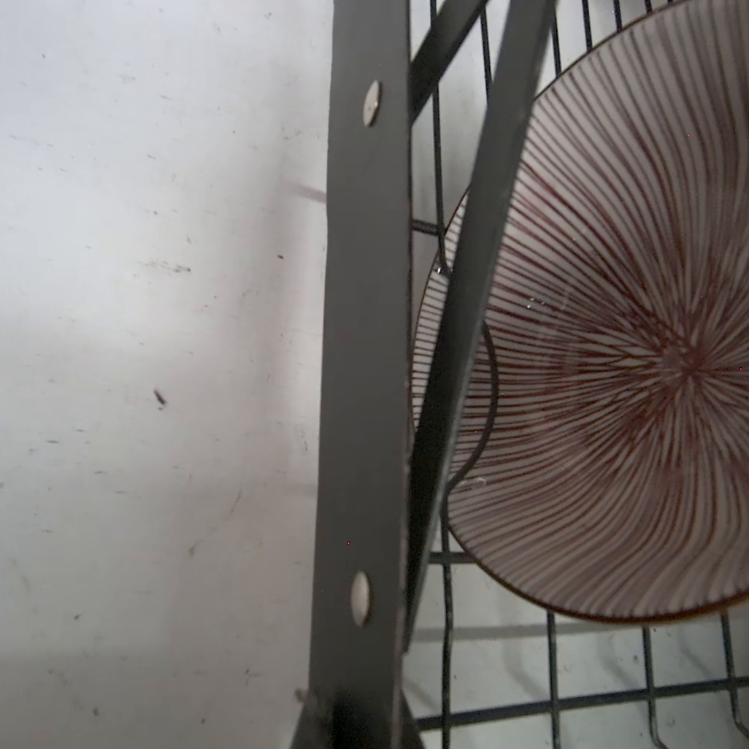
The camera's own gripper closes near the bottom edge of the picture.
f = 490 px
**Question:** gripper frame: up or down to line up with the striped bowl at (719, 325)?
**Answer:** Up.

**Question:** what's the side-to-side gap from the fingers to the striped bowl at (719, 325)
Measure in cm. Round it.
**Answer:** Right 9 cm.

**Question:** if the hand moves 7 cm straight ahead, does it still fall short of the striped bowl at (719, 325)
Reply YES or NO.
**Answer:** NO.

